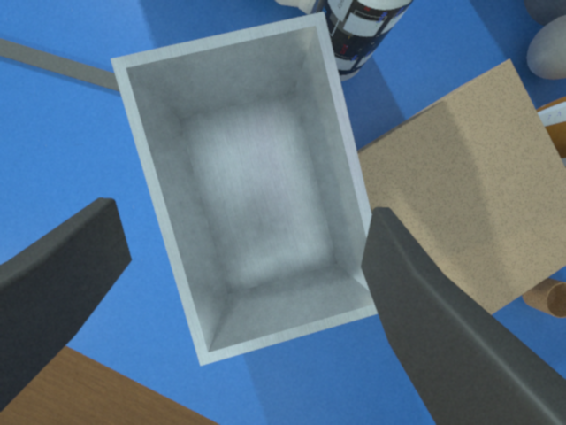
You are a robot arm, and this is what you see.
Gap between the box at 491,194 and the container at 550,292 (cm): 4.1 centimetres
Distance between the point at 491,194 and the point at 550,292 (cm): 17.4 centimetres
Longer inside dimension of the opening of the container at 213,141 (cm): 17.9 centimetres
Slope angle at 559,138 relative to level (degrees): 89°
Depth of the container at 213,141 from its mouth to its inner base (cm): 10.8 centimetres
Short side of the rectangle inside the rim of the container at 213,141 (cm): 11.6 centimetres
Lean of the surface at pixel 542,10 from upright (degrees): 7°
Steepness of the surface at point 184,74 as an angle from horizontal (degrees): 90°
